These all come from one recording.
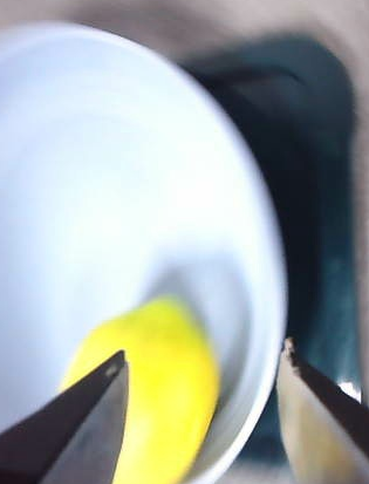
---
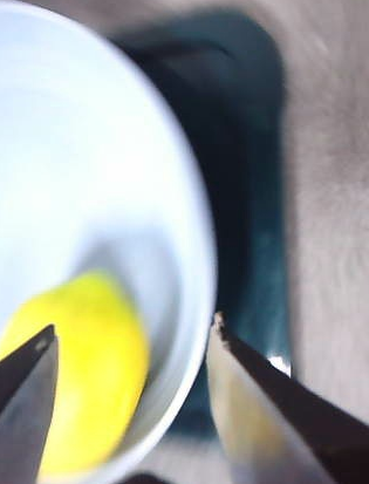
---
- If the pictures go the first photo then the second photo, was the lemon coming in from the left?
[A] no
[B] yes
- A
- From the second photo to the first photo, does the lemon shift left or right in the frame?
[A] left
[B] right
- B
